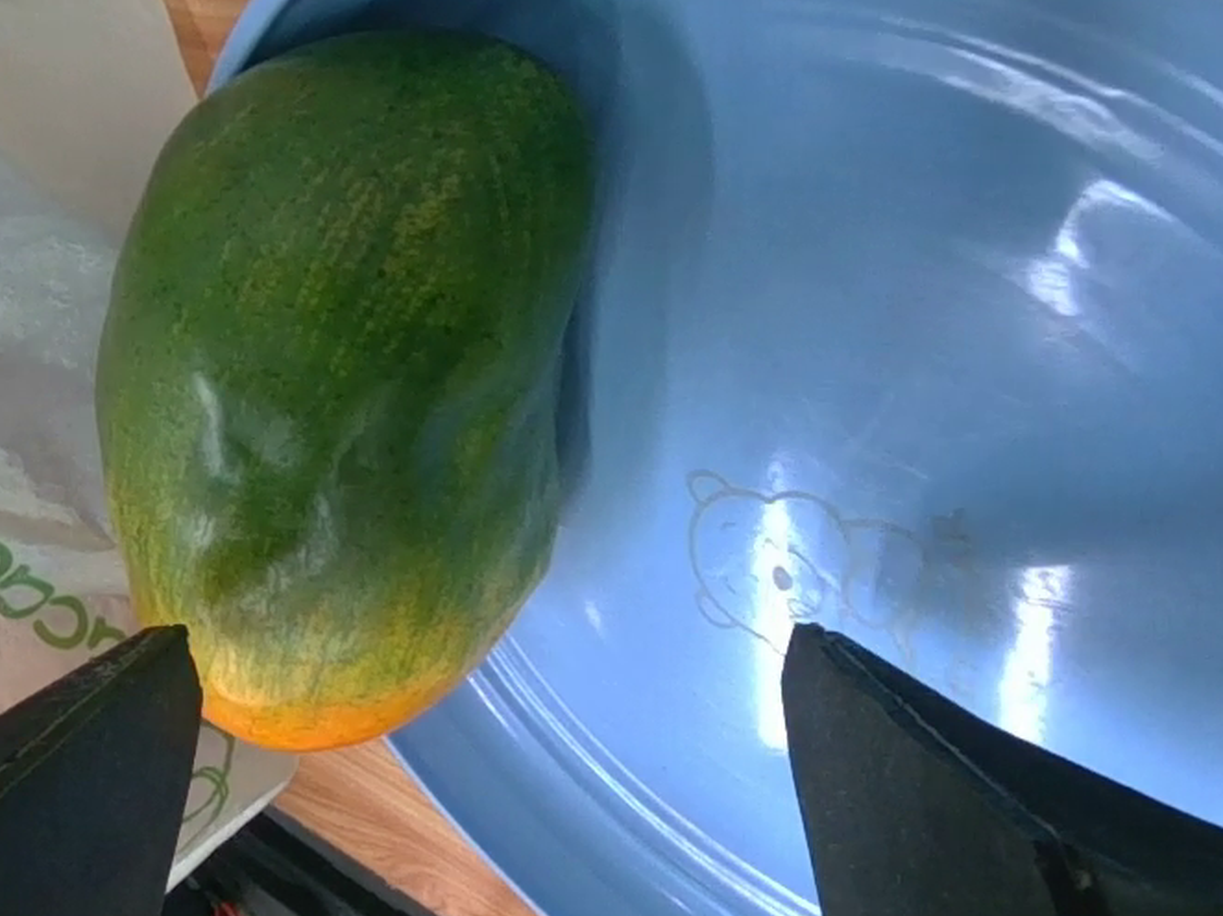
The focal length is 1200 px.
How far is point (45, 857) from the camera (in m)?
0.099
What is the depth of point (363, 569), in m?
0.139
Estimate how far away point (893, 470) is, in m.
0.143
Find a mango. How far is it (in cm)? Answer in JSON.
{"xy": [339, 377], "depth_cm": 12.7}
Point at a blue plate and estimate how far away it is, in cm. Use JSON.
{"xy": [1129, 403], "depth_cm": 11.8}
